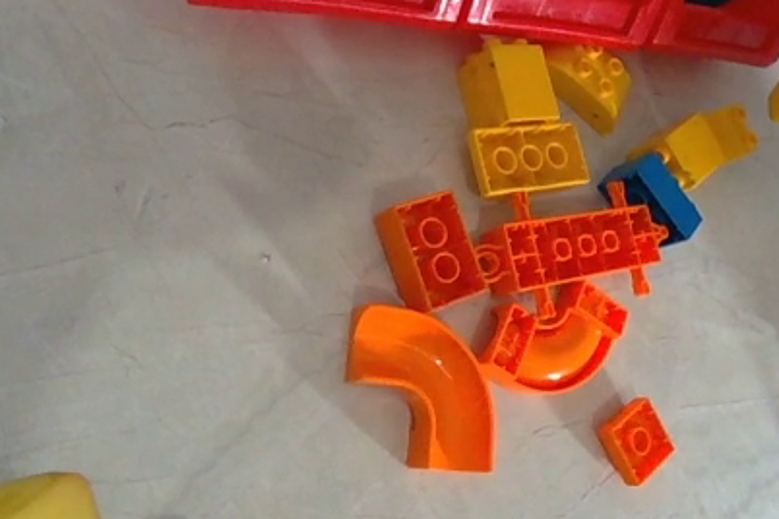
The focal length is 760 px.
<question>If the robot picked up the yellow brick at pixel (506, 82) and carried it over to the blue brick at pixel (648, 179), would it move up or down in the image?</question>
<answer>down</answer>
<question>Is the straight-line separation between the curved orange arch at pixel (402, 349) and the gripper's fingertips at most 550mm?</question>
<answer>yes</answer>
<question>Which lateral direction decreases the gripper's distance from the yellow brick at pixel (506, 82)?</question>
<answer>right</answer>
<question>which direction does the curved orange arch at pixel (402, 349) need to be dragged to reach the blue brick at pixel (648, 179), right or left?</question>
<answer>right</answer>
